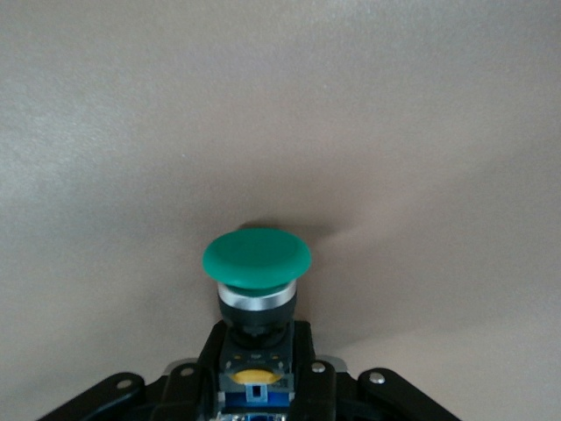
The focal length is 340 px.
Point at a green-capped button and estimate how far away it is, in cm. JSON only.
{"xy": [254, 259], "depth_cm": 11.9}
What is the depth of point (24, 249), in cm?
14.2
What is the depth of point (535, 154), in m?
0.128
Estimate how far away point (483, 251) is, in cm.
14.2
